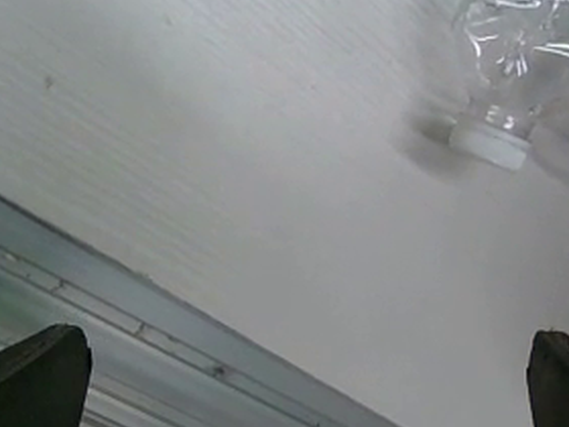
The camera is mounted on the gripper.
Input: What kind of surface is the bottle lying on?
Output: A flat, pale surface
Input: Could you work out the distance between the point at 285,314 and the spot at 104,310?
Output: About 3.0in.
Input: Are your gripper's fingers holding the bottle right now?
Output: No
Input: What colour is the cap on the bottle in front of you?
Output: White
